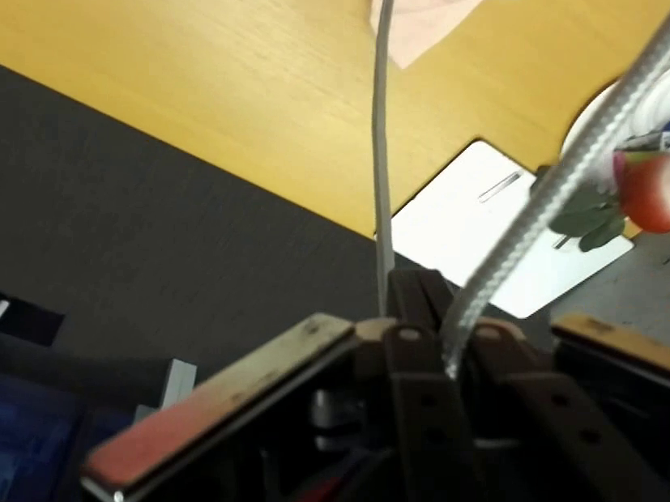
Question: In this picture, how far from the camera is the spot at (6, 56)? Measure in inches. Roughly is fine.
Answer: Maybe 25 inches.

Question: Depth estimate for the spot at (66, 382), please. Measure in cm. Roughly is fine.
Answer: It's 231 centimeters away.

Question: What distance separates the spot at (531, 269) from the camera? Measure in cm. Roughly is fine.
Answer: It's about 86 centimeters away.

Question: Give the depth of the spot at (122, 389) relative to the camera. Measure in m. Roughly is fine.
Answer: 2.35 meters, roughly.

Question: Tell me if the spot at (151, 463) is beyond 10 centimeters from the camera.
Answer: No

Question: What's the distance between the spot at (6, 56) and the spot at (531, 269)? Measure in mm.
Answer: It's about 715 millimeters.

